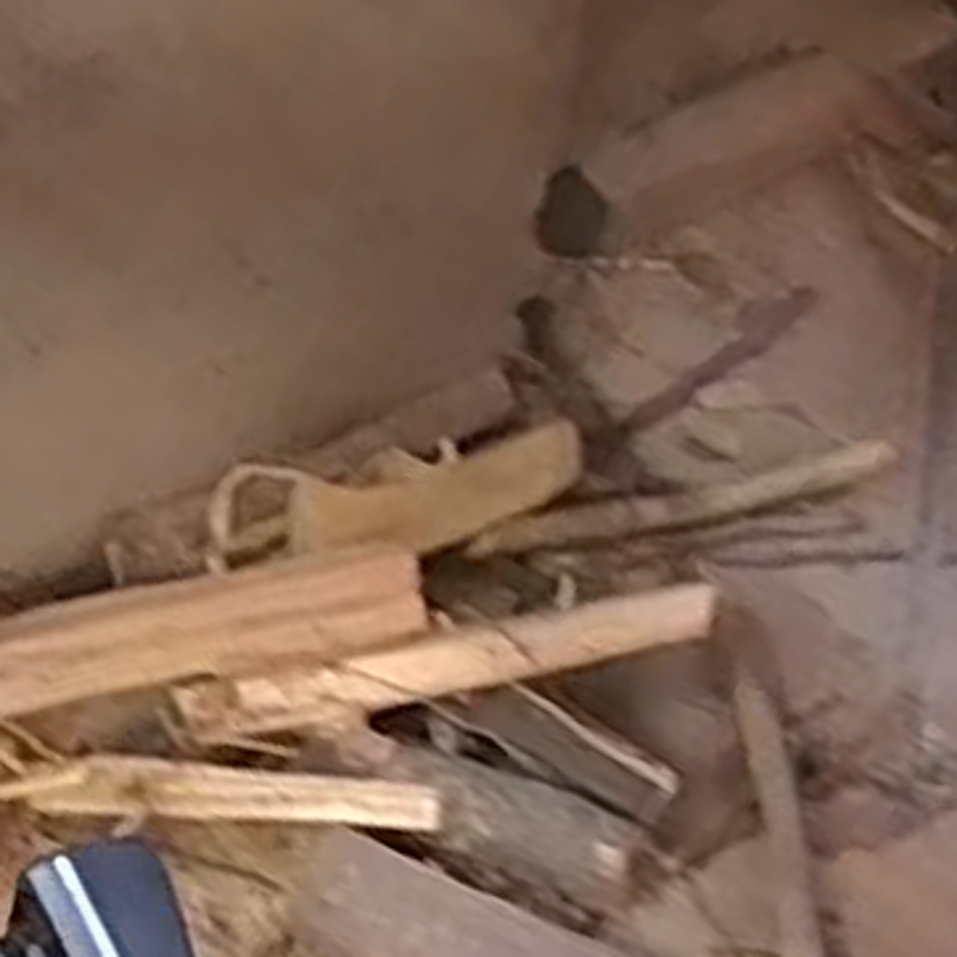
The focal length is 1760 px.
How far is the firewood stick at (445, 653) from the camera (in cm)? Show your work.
Endpoints: (181, 724), (720, 602)
Physical span ≈ 24.5 cm
Span in pixels = √((720 - 181)² + (724 - 602)²) = 553 px
Depth = focal length × physical span / span in pixels = 1760 × 24.5 / 553 = 78.0 cm
